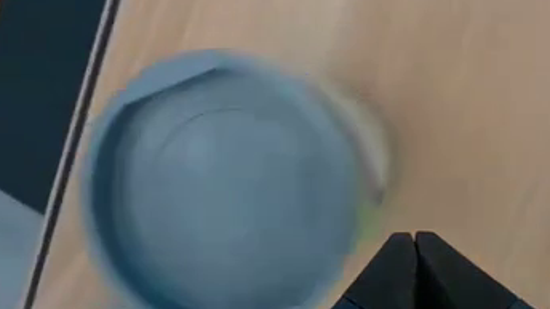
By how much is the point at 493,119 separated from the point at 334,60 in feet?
0.20

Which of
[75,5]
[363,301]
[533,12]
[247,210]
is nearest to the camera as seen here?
[363,301]

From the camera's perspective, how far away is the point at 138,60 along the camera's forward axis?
217 mm

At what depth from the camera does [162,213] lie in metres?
0.20

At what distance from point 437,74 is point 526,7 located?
0.123 feet

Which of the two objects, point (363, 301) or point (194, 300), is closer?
point (363, 301)

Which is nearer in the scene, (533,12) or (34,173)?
(533,12)

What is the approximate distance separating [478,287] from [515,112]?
0.375ft

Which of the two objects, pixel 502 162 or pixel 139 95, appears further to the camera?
pixel 139 95

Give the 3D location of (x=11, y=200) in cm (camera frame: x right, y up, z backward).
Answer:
(-60.6, -11.0, -132.1)

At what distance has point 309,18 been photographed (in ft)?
0.63

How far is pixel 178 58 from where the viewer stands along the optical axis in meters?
0.21

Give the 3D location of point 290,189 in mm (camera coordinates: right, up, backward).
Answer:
(6, -13, -191)

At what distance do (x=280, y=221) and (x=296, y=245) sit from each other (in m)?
0.01

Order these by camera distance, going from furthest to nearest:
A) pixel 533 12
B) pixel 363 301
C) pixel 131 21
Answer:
pixel 131 21, pixel 533 12, pixel 363 301

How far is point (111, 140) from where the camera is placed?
20.1cm

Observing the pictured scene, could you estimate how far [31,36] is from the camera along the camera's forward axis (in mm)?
1270

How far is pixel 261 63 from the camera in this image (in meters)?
0.20

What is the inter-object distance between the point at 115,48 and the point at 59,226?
8.0 cm

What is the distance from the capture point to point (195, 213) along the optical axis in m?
0.20

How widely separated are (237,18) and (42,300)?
0.15 metres

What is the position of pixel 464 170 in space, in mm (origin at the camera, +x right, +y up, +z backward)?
(68, -6, -177)

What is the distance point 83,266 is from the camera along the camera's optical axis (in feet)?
0.77
